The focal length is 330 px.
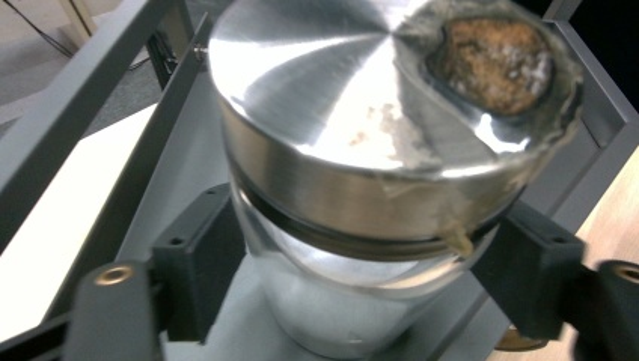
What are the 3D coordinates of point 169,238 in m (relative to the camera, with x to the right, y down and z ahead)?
(-0.033, 0.013, 0.072)

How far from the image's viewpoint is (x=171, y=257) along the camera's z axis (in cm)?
6.9

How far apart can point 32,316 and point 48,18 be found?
2.084 m

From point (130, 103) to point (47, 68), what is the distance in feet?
1.709

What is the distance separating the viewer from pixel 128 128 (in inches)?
13.68

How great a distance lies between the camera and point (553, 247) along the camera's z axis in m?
0.070

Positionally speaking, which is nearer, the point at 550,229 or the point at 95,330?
the point at 95,330

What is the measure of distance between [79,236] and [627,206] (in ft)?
1.616

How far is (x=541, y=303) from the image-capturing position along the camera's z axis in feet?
0.240

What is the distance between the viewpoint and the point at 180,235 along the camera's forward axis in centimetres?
7.3

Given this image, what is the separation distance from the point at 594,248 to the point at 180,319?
33.5 cm

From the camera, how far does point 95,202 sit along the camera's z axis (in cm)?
29.2

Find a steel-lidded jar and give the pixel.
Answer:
[377, 173]

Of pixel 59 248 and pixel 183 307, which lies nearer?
pixel 183 307

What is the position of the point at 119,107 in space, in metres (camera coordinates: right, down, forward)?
(-0.968, -0.356, 1.574)

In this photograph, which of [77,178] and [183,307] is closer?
[183,307]

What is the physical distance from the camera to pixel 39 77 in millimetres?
1630

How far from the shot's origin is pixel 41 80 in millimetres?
1615
